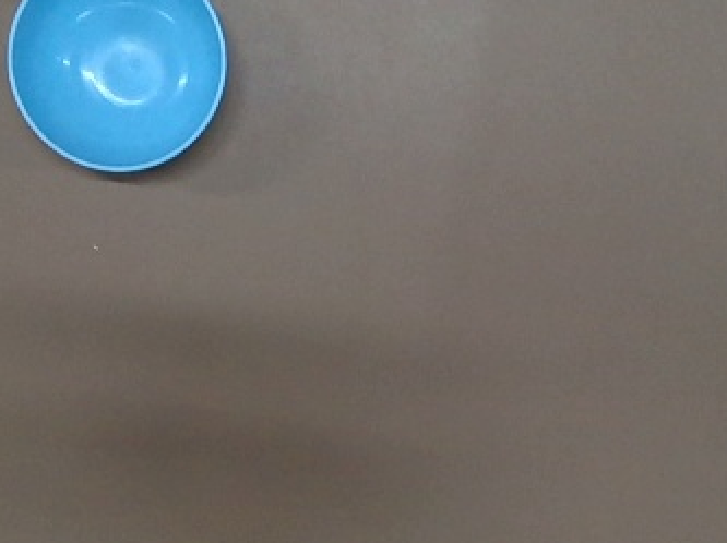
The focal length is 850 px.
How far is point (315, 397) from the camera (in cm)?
60.0
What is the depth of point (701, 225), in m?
0.58
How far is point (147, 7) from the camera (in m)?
0.54
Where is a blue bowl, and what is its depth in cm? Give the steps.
Position in the image: (118, 55)
Endpoints: (9, 59), (225, 59)
Apparent size = 225 - 9 = 216 px
Actual size ~ 13.2 cm
Depth = focal length * actual size / apparent size = 850 * 13.2 / 216 = 51.9 cm
